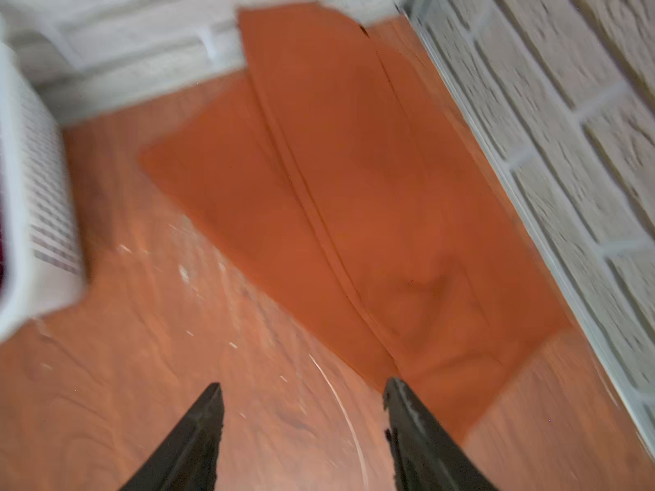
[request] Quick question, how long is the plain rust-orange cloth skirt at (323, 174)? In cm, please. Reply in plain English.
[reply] Measured end to end, the plain rust-orange cloth skirt at (323, 174) is approximately 42.4 centimetres.
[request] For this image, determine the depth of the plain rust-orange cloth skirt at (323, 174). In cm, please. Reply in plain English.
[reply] Relative to the camera, the plain rust-orange cloth skirt at (323, 174) sits at a depth of 30.7 centimetres.
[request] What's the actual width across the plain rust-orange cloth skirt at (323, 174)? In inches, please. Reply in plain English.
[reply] The width across the plain rust-orange cloth skirt at (323, 174) works out to 11.1 inches.
